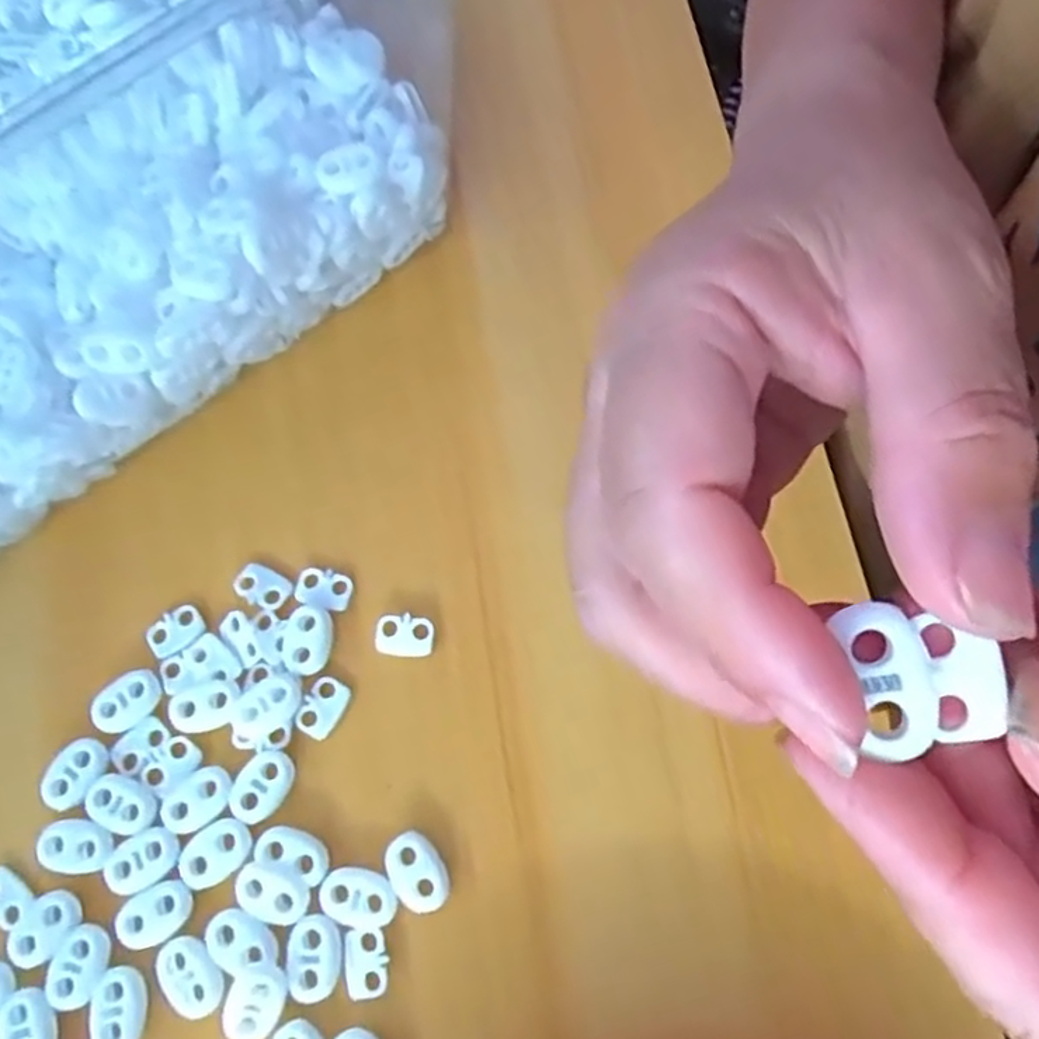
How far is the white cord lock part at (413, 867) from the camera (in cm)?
25.4
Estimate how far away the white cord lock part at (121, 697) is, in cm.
27.7
